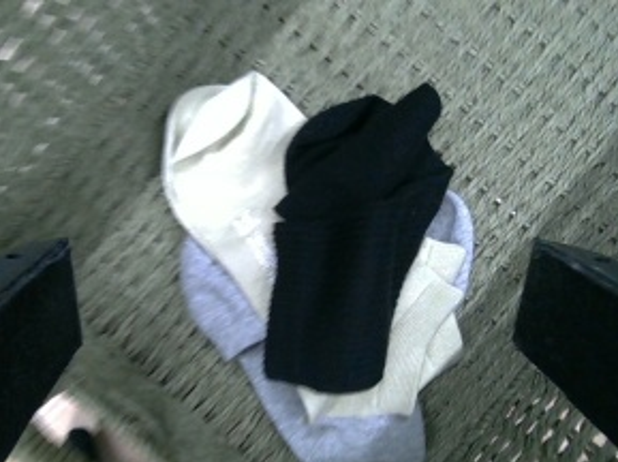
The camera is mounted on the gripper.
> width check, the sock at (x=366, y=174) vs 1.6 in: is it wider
Yes.
